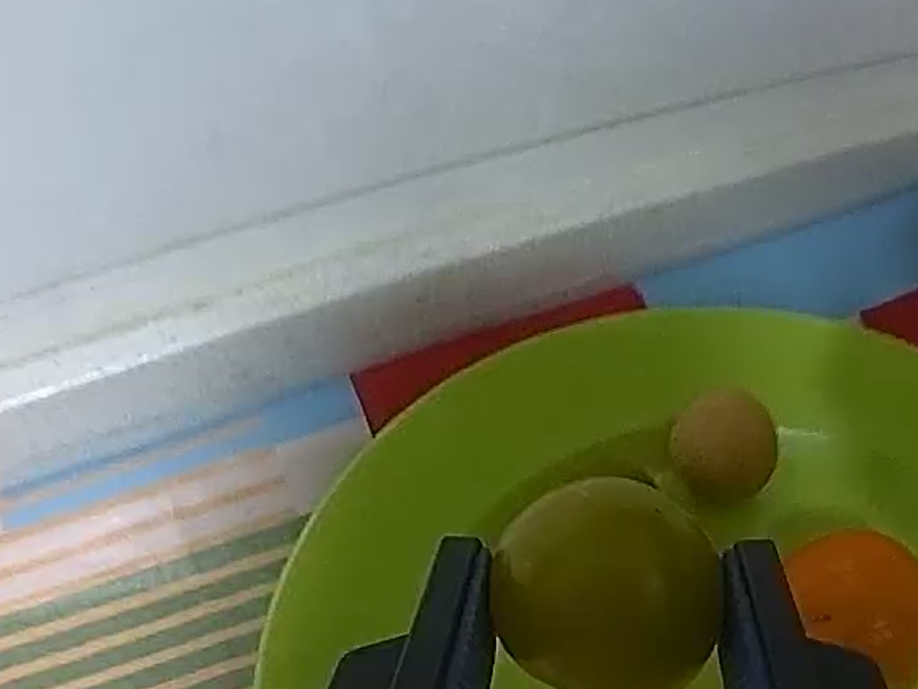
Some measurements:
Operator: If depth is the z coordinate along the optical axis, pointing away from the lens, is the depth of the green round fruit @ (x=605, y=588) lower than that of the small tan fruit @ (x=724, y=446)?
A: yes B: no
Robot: A
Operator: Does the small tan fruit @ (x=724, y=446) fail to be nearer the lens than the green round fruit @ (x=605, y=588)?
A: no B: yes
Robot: B
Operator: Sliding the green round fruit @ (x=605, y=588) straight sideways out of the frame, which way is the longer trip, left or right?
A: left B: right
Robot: A
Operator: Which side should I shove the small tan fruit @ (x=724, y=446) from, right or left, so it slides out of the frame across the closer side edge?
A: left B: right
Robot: A
